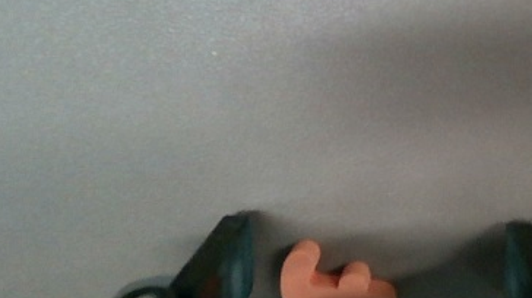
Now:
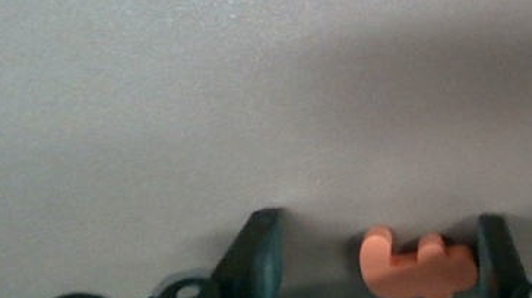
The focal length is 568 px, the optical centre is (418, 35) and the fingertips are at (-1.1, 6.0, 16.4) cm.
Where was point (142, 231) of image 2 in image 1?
[107, 237]
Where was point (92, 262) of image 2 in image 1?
[50, 270]
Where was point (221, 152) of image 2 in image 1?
[199, 154]
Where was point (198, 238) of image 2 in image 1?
[164, 244]
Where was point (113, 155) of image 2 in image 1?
[90, 157]
